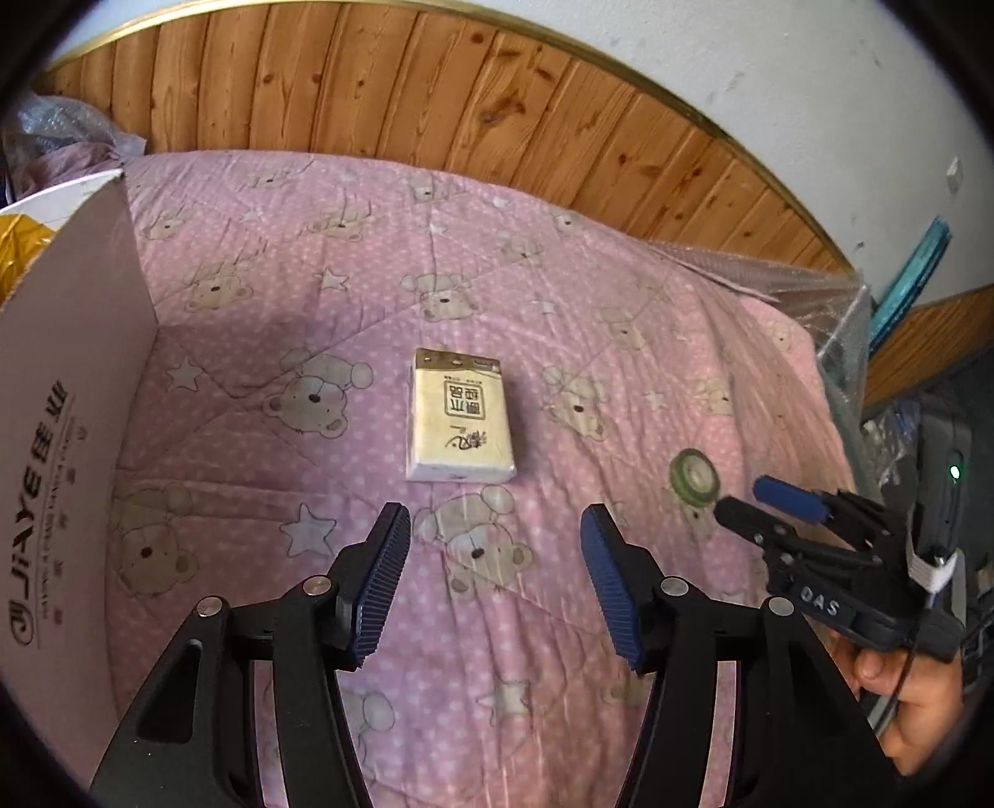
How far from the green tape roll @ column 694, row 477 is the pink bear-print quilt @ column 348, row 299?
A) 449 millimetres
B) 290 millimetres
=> B)
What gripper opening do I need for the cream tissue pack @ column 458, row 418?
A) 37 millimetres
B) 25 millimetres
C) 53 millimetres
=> C)
